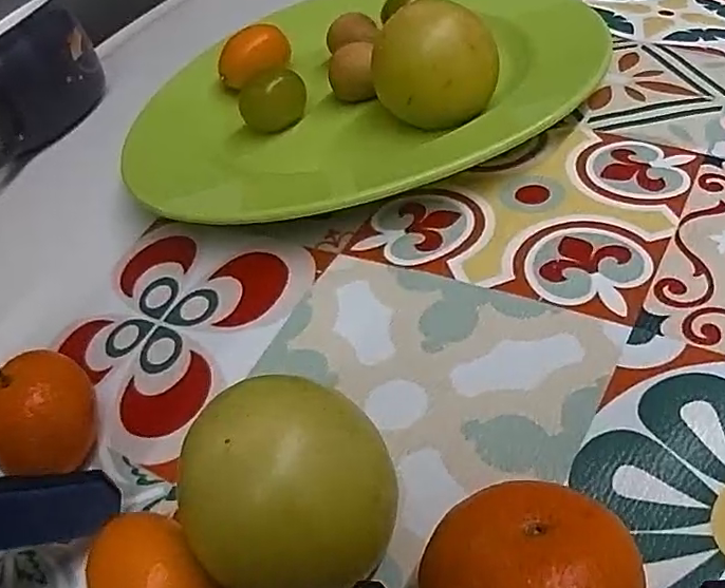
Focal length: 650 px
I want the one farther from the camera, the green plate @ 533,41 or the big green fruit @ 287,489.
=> The green plate.
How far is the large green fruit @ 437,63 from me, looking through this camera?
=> 22.3 centimetres.
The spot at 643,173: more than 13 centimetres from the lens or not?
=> Yes.
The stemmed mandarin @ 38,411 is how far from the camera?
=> 16.9 centimetres.
